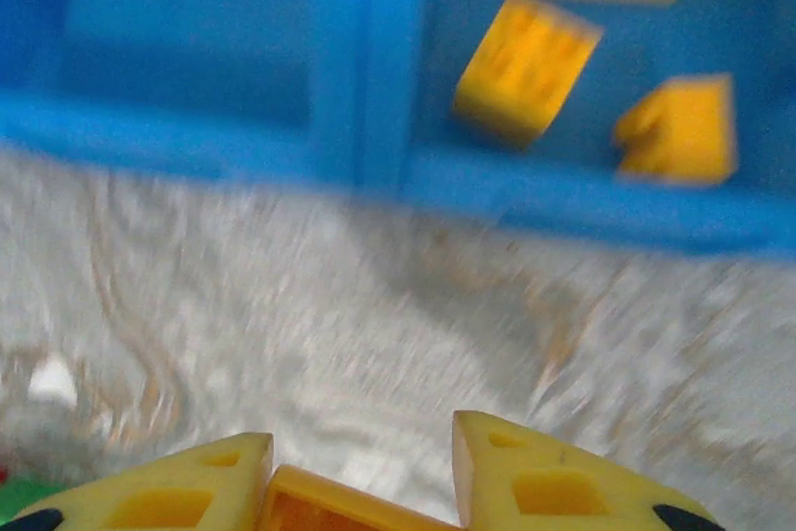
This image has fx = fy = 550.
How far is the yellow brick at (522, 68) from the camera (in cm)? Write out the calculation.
Actual size: about 3.1 cm
Edge pixels: (481, 45), (568, 94)
Size in pixels = sqrt((568 - 481)^2 + (94 - 45)^2) = 100 px
Distance = focal length * actual size / size in pixels = 550 * 3.1 / 100 = 17.1 cm
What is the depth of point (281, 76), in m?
0.218
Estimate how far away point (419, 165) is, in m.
0.154
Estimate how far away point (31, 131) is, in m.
0.170
